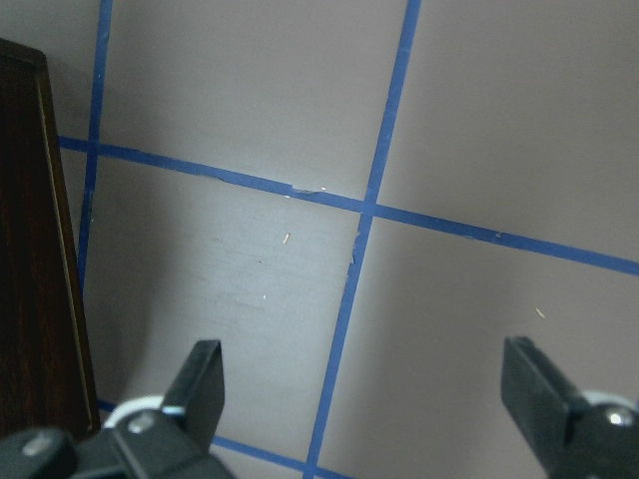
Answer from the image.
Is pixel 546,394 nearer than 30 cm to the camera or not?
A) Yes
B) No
A)
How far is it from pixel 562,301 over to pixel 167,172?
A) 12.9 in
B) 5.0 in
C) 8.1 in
A)
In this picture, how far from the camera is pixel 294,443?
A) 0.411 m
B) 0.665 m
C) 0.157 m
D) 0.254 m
A)
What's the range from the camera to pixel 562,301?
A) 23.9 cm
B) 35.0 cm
B)
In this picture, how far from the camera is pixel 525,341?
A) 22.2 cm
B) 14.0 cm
B)
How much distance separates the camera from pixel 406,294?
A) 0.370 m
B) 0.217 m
A)
